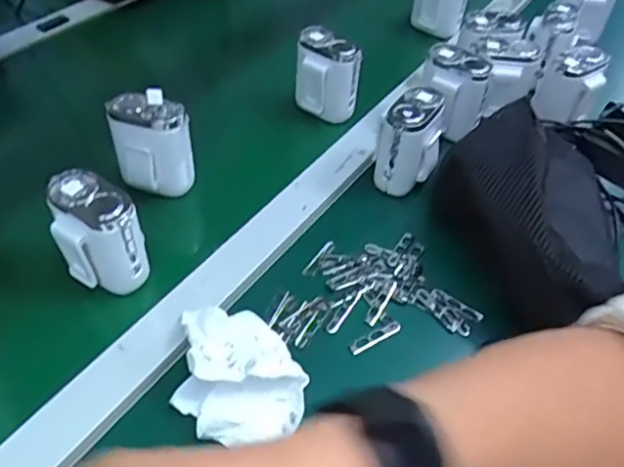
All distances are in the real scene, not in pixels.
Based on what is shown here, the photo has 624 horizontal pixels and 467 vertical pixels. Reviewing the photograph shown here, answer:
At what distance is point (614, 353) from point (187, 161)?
0.364 meters

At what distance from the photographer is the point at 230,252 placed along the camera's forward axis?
1.527 feet

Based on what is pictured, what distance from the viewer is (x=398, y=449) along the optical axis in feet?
0.680

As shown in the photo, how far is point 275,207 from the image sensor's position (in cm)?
51.1

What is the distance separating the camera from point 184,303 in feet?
1.430

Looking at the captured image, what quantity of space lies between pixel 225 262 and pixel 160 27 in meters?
0.617

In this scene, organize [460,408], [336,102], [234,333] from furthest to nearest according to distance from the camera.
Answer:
[336,102], [234,333], [460,408]

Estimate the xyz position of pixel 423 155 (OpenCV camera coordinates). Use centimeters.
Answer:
(10.1, -7.1, 51.9)

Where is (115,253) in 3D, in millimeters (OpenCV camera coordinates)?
(-144, 15, 417)

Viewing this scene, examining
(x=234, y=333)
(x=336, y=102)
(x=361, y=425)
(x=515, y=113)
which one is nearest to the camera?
(x=361, y=425)

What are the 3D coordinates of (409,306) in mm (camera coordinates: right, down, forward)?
(77, 58, 452)

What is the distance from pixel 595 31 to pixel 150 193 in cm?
58.8

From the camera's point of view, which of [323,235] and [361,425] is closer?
[361,425]

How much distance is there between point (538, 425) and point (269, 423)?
175 mm

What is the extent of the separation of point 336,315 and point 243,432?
4.69 inches

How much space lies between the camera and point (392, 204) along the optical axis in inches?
21.57

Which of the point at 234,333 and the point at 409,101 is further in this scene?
the point at 409,101

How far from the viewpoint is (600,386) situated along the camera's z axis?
0.881ft

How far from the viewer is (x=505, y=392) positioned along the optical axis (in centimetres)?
27.0

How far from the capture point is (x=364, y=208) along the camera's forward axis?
532mm

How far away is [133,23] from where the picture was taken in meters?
0.895

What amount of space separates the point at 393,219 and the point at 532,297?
0.168 m

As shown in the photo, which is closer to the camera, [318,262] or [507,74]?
[318,262]
